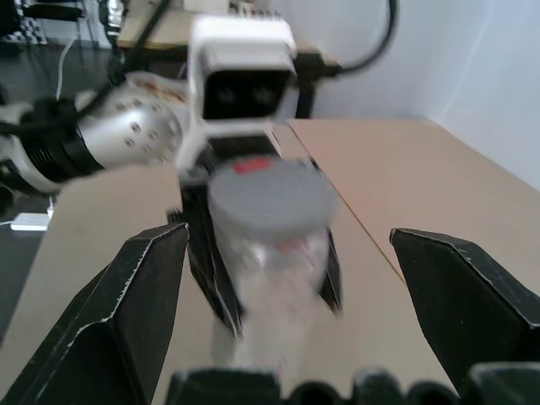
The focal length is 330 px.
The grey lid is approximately 49 mm in width.
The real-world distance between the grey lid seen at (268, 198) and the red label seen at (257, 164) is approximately 25 mm.
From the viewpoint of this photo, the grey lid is 127 mm away.
